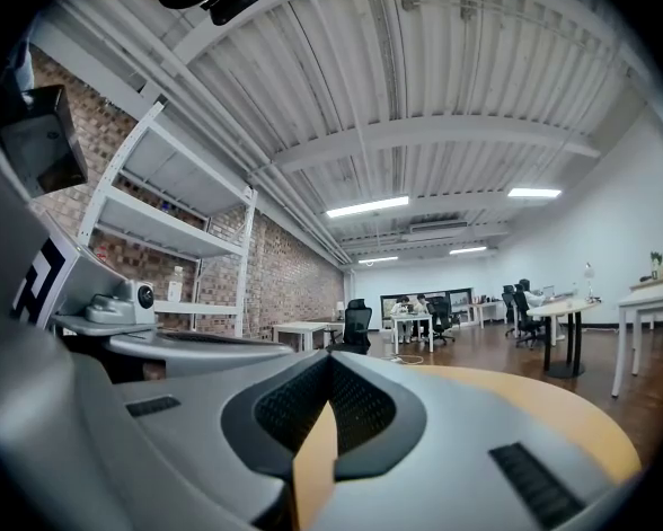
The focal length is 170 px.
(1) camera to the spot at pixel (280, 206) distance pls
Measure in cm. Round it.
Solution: About 254 centimeters.
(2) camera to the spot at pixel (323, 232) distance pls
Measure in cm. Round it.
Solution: About 345 centimeters.
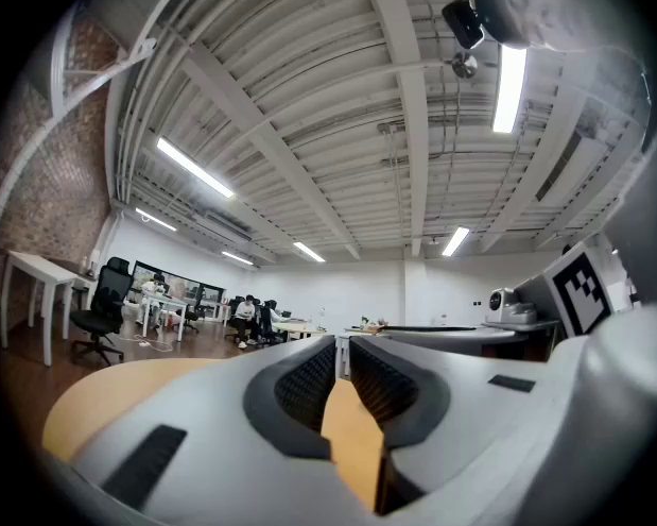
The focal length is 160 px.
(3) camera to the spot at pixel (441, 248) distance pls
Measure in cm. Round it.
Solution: About 368 centimeters.
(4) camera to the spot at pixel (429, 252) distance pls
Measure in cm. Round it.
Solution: About 376 centimeters.
